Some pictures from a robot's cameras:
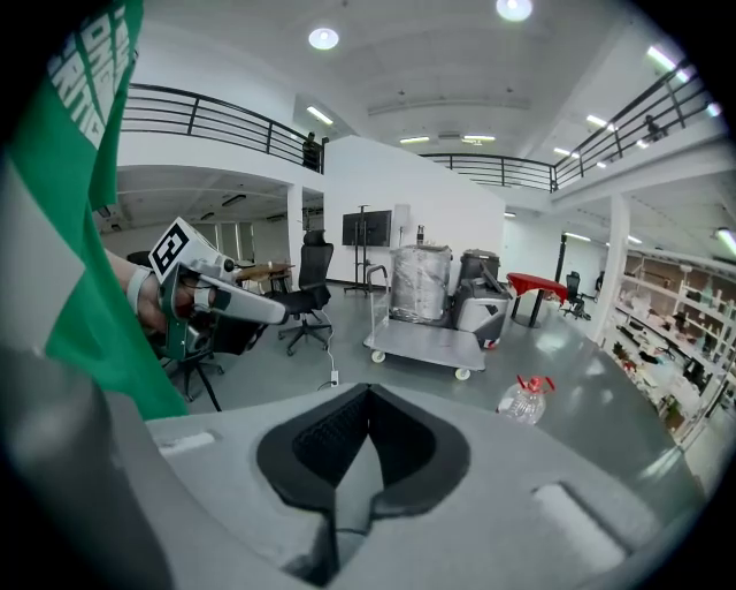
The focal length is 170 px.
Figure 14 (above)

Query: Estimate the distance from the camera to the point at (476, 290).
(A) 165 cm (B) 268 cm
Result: A
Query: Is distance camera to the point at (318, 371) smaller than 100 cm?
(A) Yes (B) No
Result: B
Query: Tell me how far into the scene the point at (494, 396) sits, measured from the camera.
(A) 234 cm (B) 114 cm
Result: B
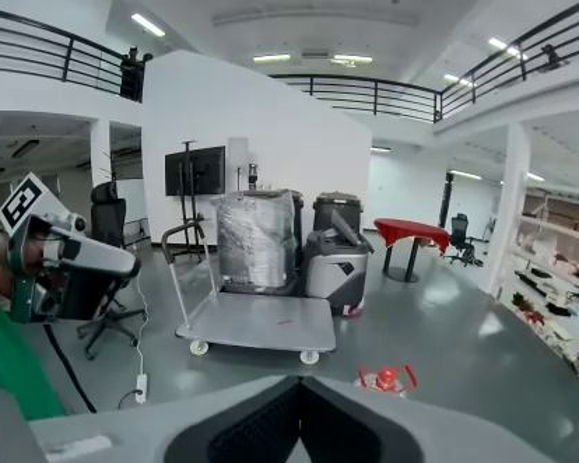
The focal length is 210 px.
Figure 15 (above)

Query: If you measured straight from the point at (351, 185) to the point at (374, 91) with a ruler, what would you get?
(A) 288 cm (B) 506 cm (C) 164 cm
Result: A
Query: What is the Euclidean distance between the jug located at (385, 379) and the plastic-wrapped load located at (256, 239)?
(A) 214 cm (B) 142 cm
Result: B
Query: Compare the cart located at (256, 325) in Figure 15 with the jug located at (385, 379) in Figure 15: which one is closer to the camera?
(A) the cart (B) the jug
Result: B
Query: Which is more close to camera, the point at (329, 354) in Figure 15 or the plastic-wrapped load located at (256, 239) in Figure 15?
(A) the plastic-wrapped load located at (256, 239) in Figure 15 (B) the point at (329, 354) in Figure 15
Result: B
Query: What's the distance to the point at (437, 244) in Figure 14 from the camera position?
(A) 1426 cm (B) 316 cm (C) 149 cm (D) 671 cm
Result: B
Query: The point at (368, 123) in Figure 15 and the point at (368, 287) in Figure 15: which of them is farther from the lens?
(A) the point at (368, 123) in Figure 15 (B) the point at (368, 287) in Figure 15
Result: A
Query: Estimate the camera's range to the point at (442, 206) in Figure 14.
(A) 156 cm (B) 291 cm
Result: B
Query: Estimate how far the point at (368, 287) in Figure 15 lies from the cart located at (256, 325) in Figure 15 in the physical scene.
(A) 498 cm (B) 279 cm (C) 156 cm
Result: C
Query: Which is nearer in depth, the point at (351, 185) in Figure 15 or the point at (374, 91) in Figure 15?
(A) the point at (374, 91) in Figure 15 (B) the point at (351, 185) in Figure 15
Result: B
